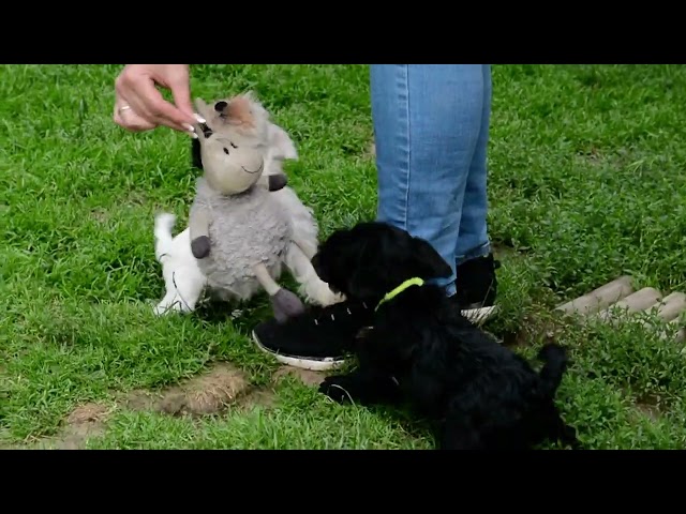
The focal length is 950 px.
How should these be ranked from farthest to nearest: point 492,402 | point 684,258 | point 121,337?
point 684,258 → point 121,337 → point 492,402

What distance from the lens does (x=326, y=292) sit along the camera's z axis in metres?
3.11

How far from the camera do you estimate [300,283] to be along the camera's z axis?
313 cm

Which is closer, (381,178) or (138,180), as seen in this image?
(381,178)

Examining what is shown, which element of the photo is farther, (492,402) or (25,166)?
(25,166)

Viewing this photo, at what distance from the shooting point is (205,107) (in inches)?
114

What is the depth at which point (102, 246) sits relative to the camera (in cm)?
351

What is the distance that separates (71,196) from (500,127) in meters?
2.08

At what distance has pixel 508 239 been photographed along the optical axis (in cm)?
385

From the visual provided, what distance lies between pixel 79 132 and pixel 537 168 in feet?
6.81

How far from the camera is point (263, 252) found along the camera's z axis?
291cm

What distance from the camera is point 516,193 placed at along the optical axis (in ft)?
13.6

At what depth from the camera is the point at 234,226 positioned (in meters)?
2.88

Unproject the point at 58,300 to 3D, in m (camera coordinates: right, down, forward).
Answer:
(-0.98, 0.15, 3.28)

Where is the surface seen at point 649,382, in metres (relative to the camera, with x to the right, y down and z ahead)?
(0.96, 0.40, 2.98)

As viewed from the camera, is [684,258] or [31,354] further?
[684,258]

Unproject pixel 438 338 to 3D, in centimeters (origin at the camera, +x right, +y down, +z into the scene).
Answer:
(27, 23, 265)

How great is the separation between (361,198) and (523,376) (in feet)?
4.93

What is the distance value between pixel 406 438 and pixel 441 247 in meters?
0.57

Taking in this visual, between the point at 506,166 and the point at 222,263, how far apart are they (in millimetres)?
1826

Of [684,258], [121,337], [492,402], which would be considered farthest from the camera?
[684,258]

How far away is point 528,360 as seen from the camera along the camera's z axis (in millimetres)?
3018

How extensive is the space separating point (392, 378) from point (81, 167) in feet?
6.26
